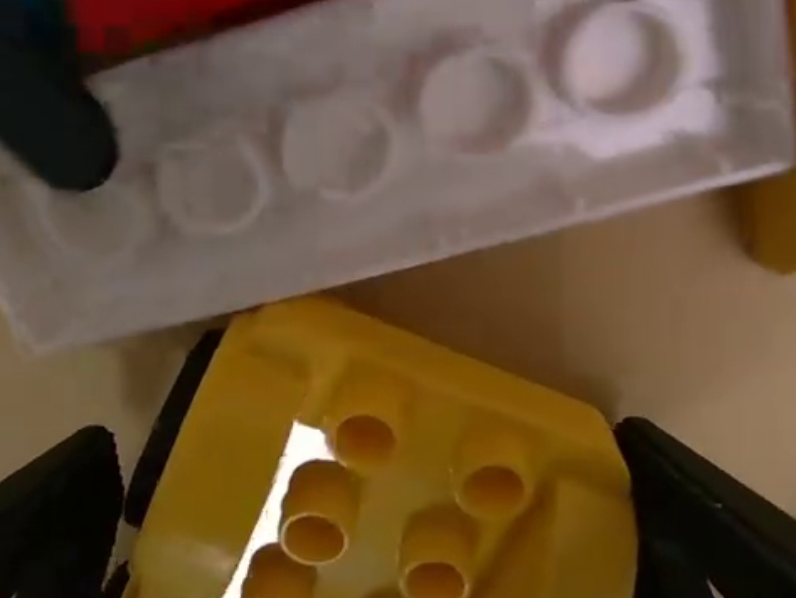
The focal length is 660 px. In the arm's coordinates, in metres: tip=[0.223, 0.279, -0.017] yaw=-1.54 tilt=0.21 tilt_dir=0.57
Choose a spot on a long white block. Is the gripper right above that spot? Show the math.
Long white block: pixel (414, 105)
Going straight down, the gripper lands at: (364, 458)
Error right in the picture ~ 0.007 m
Error up in the picture ~ 0.052 m
Picture right, in the arm's axes = (cos(yaw), sin(yaw)) = (cos(-1.54), sin(-1.54)) = (0.031, -1.000)
Picture up, in the arm's axes = (-sin(yaw), cos(yaw)) = (1.000, 0.031)
Move = error right * picture right + error up * picture up = 0.007 * (0.031, -1.000) + 0.052 * (1.000, 0.031) = (0.052, -0.005) m
New position = tip + move = (0.223, 0.279) + (0.052, -0.005) = (0.275, 0.274) m
Distance to move = sqrt(0.052**2 + (-0.005)**2) = 0.052 m
Lined up (within 0.02 m)? 0.052 >= 0.02, so no
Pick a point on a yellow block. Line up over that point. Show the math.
Yellow block: pixel (364, 391)
Going straight down, the gripper lands at: (364, 458)
Error right in the picture ~ 0.002 m
Error up in the picture ~ 0.018 m
Picture right, in the arm's axes = (cos(yaw), sin(yaw)) = (cos(-1.54), sin(-1.54)) = (0.031, -1.000)
Picture up, in the arm's axes = (-sin(yaw), cos(yaw)) = (1.000, 0.031)
Move = error right * picture right + error up * picture up = 0.002 * (0.031, -1.000) + 0.018 * (1.000, 0.031) = (0.018, -0.001) m
New position = tip + move = (0.223, 0.279) + (0.018, -0.001) = (0.241, 0.278) m
Distance to move = sqrt(0.018**2 + (-0.001)**2) = 0.018 m
Lined up before moving (within 0.02 m)? 0.018 < 0.02, so yes
